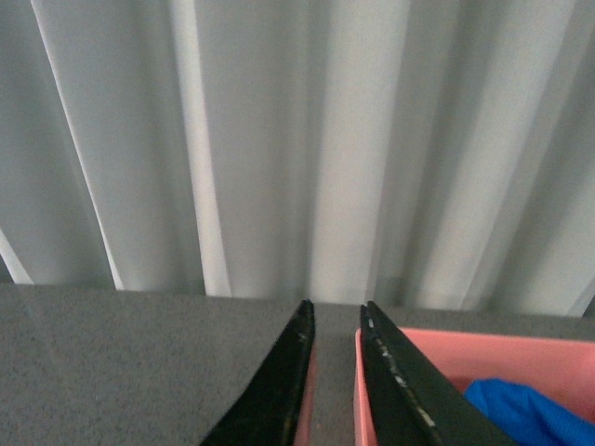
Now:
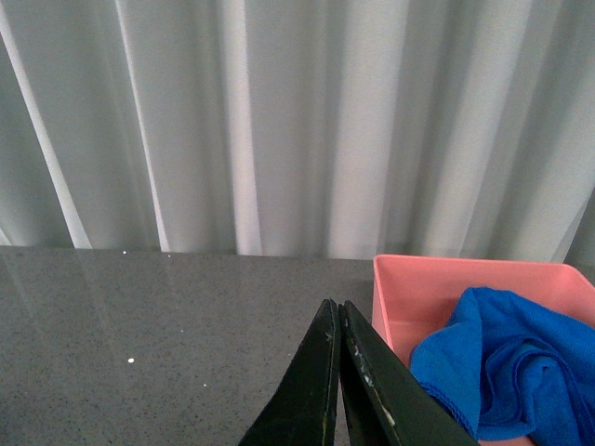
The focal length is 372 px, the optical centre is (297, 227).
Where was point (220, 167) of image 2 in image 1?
[182, 195]
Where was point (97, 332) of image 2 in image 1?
[12, 409]
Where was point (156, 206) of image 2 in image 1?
[104, 240]
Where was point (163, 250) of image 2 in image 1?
[116, 287]
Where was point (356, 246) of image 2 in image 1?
[342, 289]
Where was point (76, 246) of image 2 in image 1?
[16, 281]
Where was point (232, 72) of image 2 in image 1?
[187, 86]
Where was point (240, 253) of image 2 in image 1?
[206, 292]
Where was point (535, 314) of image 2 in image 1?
[563, 424]
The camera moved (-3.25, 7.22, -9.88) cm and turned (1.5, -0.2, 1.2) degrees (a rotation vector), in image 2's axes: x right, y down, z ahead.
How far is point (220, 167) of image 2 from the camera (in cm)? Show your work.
Same point in image 1: (182, 195)
Lens distortion: small
Corrected for the turn = (182, 195) rotated by (-1.5, 0.2, -1.2) degrees = (183, 207)
Shift in y = 207 - 167 = 40 px
Pixels from centre = 207 - 227 = -20 px
Depth = (focal length · move down - pixels from centre · move ahead) / shift = (372 · 7.22 - (-20) · (-9.88)) / 40 = (2685.84 - 197.6) / 40 = 2488.24 / 40 = 62.2 cm
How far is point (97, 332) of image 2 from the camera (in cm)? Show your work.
Same point in image 1: (12, 409)
Lens distortion: small
Corrected for the turn = (12, 409) rotated by (-1.5, 0.2, -1.2) degrees = (14, 427)
Shift in y = 427 - 332 = 95 px
Pixels from centre = 427 - 227 = 200 px
Depth = (focal length · move down - pixels from centre · move ahead) / shift = (372 · 7.22 - 200 · (-9.88)) / 95 = (2685.84 - (-1976)) / 95 = 4661.84 / 95 = 49.1 cm
